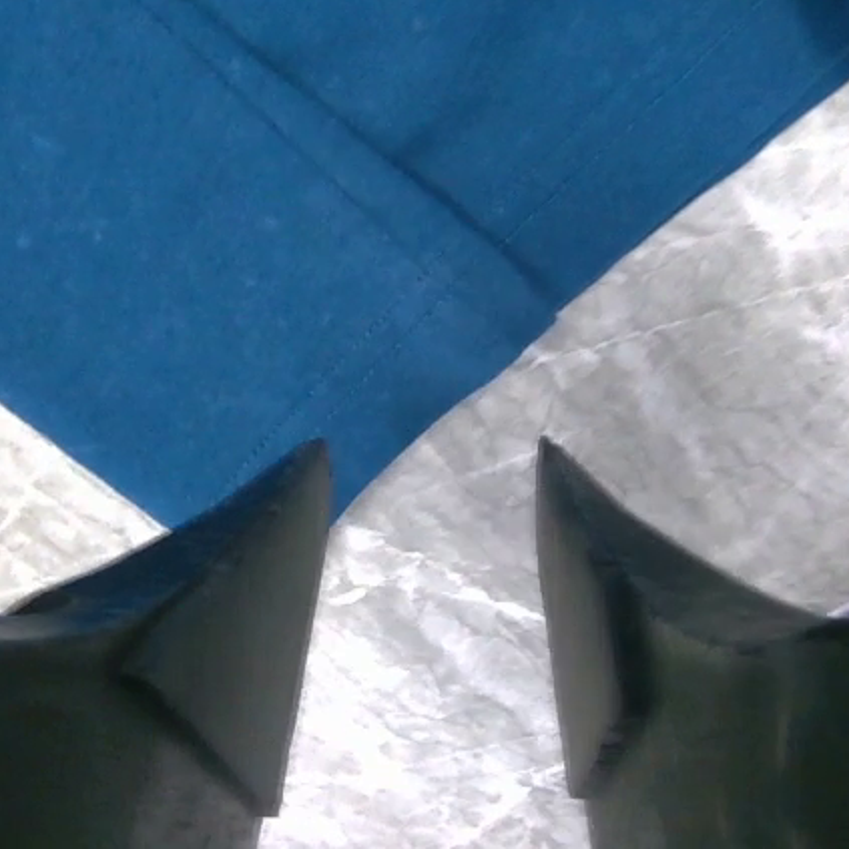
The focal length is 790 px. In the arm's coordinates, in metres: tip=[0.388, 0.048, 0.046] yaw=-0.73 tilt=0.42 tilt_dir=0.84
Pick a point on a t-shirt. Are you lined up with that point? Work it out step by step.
T-shirt: pixel (203, 127)
Spot straight below the gripper: (434, 387)
Gap right in the picture ~ -0.043 m
Gap up in the picture ~ 0.057 m
Picture right, in the arm's axes = (cos(yaw), sin(yaw)) = (cos(-0.73), sin(-0.73)) = (0.745, -0.667)
Picture up, in the arm's axes = (-sin(yaw), cos(yaw)) = (0.667, 0.745)
Move = gap right * picture right + gap up * picture up = -0.043 * (0.745, -0.667) + 0.057 * (0.667, 0.745) = (0.006, 0.071) m
Target = tip + move = (0.388, 0.048) + (0.006, 0.071) = (0.394, 0.119) m
Distance to move = sqrt(0.006**2 + 0.071**2) = 0.071 m
Lined up (within 0.02 m)? 0.071 >= 0.02, so no
